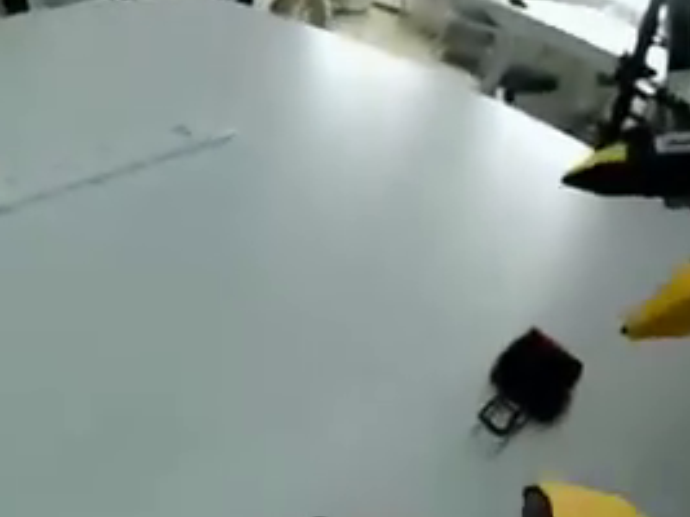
The point at (655, 389) and the point at (148, 16): how much farther off is the second one? Roughly is fine.
0.50 metres
What's the z-distance of the point at (412, 394) from the camera? Roughly is fine.
0.31 metres
How far away does the point at (606, 329) sit from the point where this was shot? Roughly is fine.
0.41 metres
Let me know how far beyond the point at (355, 427) the point at (538, 174) sits along the viewing direction. Roughly is fine.
0.34 metres
